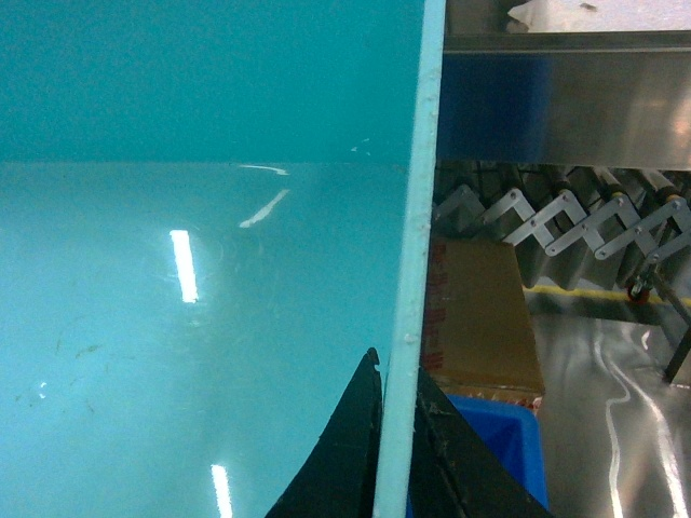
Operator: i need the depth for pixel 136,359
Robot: 16.8cm
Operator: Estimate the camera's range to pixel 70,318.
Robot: 18.0cm
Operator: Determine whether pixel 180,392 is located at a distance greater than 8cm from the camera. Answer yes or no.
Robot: Yes
